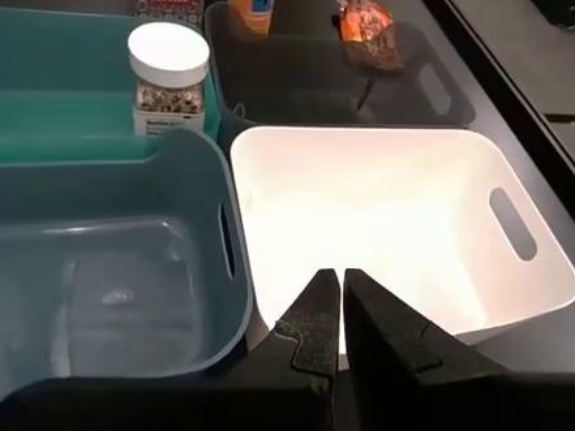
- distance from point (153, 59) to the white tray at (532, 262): 262 mm
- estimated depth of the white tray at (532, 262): 269 mm
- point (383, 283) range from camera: 306 mm
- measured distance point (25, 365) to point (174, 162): 137 mm
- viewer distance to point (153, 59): 233 mm
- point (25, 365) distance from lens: 230 mm
